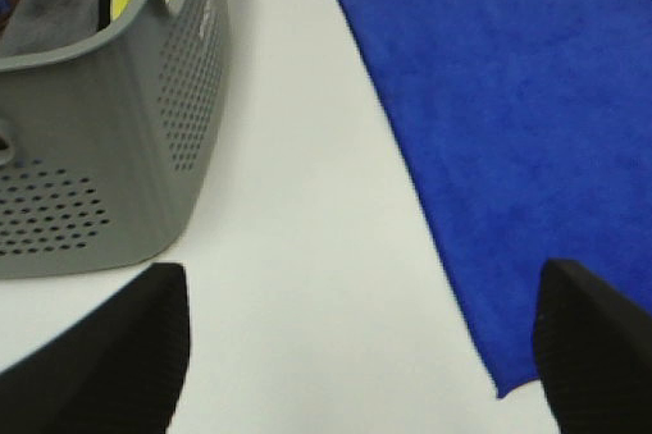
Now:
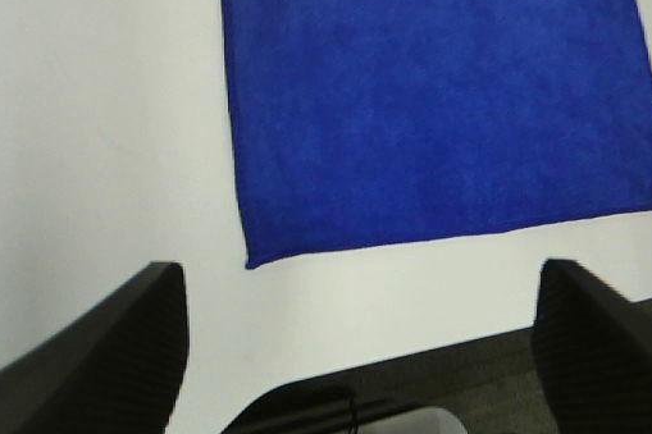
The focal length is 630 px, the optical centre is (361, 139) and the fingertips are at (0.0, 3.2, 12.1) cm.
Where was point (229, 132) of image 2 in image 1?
[455, 302]
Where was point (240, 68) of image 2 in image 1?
[449, 255]
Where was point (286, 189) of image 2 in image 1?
[510, 331]
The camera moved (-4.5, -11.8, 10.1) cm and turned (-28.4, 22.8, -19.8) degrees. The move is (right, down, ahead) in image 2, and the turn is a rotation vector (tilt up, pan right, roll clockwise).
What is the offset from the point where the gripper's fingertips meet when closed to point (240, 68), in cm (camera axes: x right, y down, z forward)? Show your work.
In image 1: (449, 255)
Lens distortion: small
Without the rotation = (449, 255) rotated by (28.4, -22.8, 19.8) degrees = (202, -86)
Parallax in y = -86 - 68 = -154 px
Pixels from centre = -86 - 139 = -225 px
Depth = (focal length * move down - pixels from centre * move ahead) / parallax = (630 * (-11.8) - (-225) * 10.1) / (-154) = (-7434 - (-2272.5)) / (-154) = -5161.5 / (-154) = 33.5 cm
Right of the camera = (x - centre x) * depth / focal length = (240 - 361) * 33.5 / 630 = -6.4 cm
Down from the camera = (y - centre y) * depth / focal length = (68 - 139) * 33.5 / 630 = -3.8 cm
From the fingertips = (right, down, depth) - fingertips = (-6.4, -3.8, 33.5) - (0.0, 3.2, 12.1) = (-6.4, -7.0, 21.4) cm
Between the fingers? no
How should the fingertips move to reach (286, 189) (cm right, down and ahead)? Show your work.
In image 1: (510, 331)
Lens distortion: small
Without the rotation = (510, 331) rotated by (28.4, -22.8, 19.8) degrees = (237, 7)
Parallax in y = 7 - 189 = -182 px
Pixels from centre = 7 - 139 = -132 px
Depth = (focal length * move down - pixels from centre * move ahead) / parallax = (630 * (-11.8) - (-132) * 10.1) / (-182) = (-7434 - (-1333.2)) / (-182) = -6100.8 / (-182) = 33.5 cm
Right of the camera = (x - centre x) * depth / focal length = (286 - 361) * 33.5 / 630 = -4.0 cm
Down from the camera = (y - centre y) * depth / focal length = (189 - 139) * 33.5 / 630 = 2.7 cm
From the fingertips = (right, down, depth) - fingertips = (-4.0, 2.7, 33.5) - (0.0, 3.2, 12.1) = (-4.0, -0.5, 21.4) cm
Between the fingers? no
